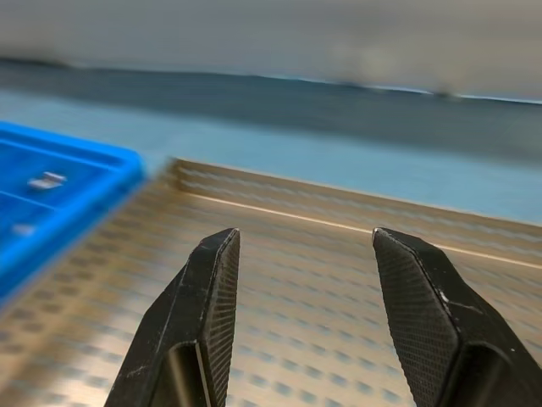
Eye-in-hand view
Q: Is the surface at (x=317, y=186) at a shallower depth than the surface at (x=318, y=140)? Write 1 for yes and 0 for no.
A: 1
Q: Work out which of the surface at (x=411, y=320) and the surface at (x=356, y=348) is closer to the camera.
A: When the surface at (x=411, y=320) and the surface at (x=356, y=348) are compared by distance to the camera, the closer is the surface at (x=411, y=320).
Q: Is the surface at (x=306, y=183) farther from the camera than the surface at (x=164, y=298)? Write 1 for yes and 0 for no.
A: 1
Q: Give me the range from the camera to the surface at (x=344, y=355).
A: The surface at (x=344, y=355) is at a depth of 20.0 cm.
